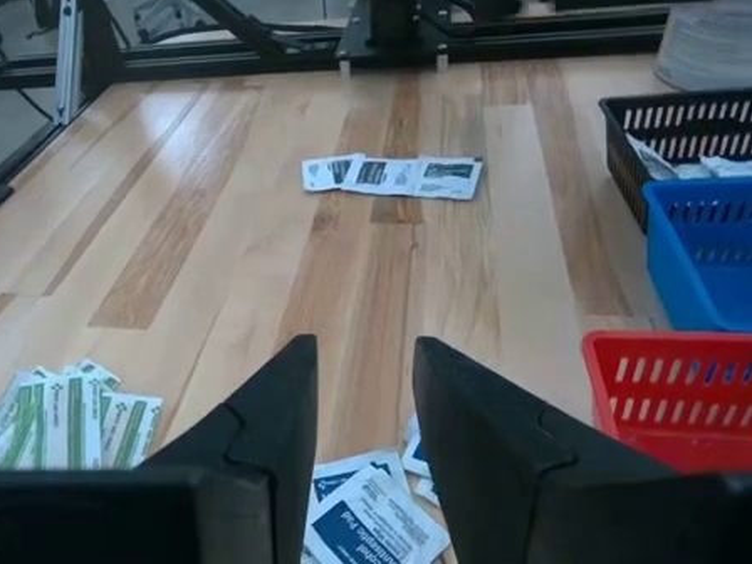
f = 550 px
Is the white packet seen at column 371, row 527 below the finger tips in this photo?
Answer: yes
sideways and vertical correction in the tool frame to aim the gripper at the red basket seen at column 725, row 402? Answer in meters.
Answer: right 0.168, then down 0.084
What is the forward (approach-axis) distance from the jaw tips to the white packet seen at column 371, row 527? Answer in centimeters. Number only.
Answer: 8.4
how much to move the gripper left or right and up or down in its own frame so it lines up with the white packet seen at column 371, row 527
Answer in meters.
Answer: right 0.014, then down 0.135
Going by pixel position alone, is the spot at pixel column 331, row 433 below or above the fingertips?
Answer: below
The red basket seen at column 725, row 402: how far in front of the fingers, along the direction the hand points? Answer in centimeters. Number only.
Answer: 10.3
